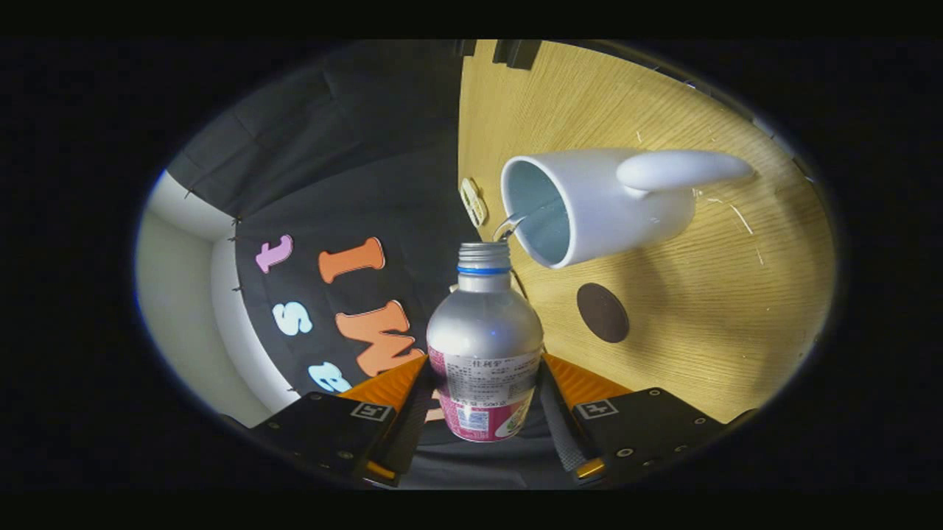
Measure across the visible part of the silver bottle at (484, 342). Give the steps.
Physical size ≈ 5.9 cm
Edges: (427, 346), (543, 339)
Size in pixels = √((543 − 427)² + (346 − 339)²) = 116 px
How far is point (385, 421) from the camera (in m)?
0.07
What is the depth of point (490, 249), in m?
0.11
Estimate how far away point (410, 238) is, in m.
1.00
